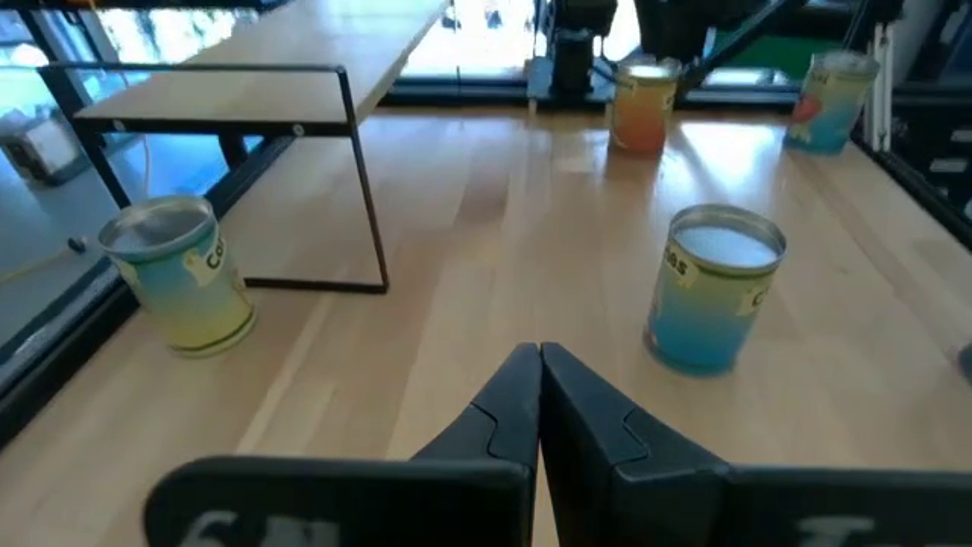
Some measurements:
does the gripper need to shift left to line up with the blue-labelled can at (726, 243)
Answer yes or no. Answer: no
Along the approach vector, what's the offset from the TCP to the blue-labelled can at (726, 243) (inches)? Answer: Something like 7.6 inches.
